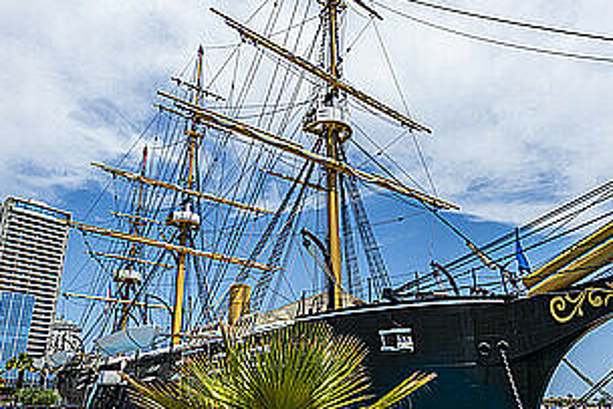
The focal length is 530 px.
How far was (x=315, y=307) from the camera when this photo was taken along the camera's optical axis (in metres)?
23.7

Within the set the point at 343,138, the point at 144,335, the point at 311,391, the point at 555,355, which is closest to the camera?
the point at 311,391

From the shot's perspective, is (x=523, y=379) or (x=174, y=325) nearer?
(x=523, y=379)

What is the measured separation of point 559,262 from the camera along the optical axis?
1431 cm

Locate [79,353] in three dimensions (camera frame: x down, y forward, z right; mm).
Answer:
(12226, 42291, -18256)

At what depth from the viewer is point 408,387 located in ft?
18.6

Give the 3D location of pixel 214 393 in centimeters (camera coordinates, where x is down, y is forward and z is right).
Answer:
(208, 568, -99)

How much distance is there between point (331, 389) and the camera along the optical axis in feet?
18.1

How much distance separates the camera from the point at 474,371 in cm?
1477

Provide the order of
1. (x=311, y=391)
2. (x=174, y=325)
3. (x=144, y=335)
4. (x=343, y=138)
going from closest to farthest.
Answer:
1. (x=311, y=391)
2. (x=343, y=138)
3. (x=144, y=335)
4. (x=174, y=325)

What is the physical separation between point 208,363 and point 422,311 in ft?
33.3

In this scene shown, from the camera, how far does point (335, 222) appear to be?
23.5 meters

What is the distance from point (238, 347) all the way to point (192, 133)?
40870mm

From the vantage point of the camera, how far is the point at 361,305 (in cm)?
1658

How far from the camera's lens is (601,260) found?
12.9 metres

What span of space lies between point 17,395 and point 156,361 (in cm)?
5290

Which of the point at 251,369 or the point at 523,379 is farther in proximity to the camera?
the point at 523,379

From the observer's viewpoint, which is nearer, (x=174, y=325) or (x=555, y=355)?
(x=555, y=355)

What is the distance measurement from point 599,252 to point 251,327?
41.5 feet

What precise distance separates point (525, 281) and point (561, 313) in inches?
48.5

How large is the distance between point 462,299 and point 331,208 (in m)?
9.43

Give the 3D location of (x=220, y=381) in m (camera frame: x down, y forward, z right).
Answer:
(1.99, 5.82, -0.95)

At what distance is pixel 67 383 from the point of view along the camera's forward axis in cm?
4556
